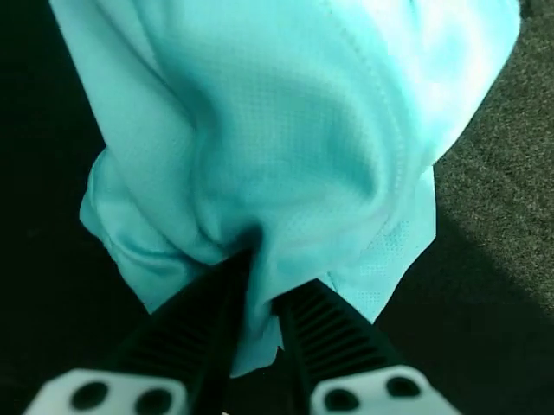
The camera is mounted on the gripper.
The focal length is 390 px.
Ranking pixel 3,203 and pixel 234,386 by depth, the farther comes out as pixel 234,386.
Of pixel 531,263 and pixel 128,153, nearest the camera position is pixel 128,153.
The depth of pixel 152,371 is 8 cm.
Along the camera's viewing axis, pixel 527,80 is 13 cm out.
